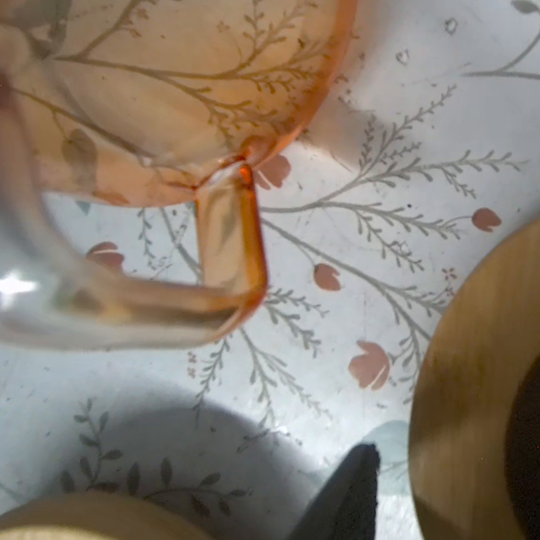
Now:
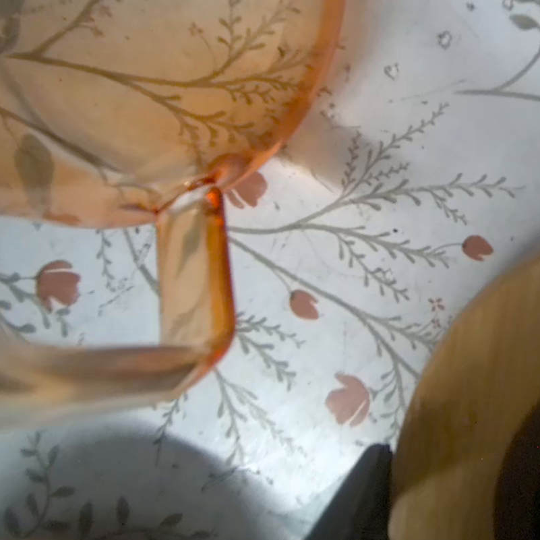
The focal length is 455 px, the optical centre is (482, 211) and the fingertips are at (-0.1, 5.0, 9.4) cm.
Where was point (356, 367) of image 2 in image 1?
[376, 335]
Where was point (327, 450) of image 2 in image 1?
[351, 413]
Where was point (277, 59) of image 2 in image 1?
[297, 51]
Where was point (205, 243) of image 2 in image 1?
[239, 214]
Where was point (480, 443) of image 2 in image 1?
[489, 393]
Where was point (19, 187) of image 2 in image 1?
[68, 168]
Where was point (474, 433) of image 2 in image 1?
[483, 383]
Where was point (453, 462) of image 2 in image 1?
[465, 412]
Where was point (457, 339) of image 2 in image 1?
[464, 299]
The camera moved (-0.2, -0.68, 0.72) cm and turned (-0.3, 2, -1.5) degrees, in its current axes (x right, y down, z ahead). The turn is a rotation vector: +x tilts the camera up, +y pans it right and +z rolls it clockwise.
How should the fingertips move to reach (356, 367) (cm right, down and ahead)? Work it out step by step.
In image 1: (376, 335)
Lens distortion: small
With the camera's turn undone = (376, 335) rotated by (0.3, -2, 1.5) degrees = (356, 330)
Disparity in y = 330 − 367 = -37 px
Pixels from centre = 330 − 211 = 119 px
Depth = (focal length × move down − pixels from centre × move ahead) / disparity = (455 × (-0.68) − 119 × 0.72) / (-37) = (-309.4 − 85.68) / (-37) = -395.08 / (-37) = 10.7 cm
Right of the camera ≈ -3.0 cm
Down from the camera ≈ 3.5 cm
From the fingertips = (right, down, depth) − fingertips = (-3.0, 3.5, 10.7) − (-0.1, 5.0, 9.4) = (-2.9, -1.5, 1.3) cm
Between the fingers? no
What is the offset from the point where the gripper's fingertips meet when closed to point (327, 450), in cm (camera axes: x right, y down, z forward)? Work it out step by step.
In image 1: (351, 413)
Lens distortion: small
With the camera's turn undone = (351, 413) rotated by (0.3, -2, 1.5) degrees = (329, 409)
Disparity in y = 409 − 450 = -41 px
Pixels from centre = 409 − 211 = 198 px
Depth = (focal length × move down − pixels from centre × move ahead) / disparity = (455 × (-0.68) − 198 × 0.72) / (-41) = (-309.4 − 142.56) / (-41) = -451.96 / (-41) = 11.0 cm
Right of the camera ≈ -3.8 cm
Down from the camera ≈ 5.4 cm
From the fingertips = (right, down, depth) − fingertips = (-3.8, 5.4, 11.0) − (-0.1, 5.0, 9.4) = (-3.7, 0.4, 1.6) cm
Between the fingers? maybe
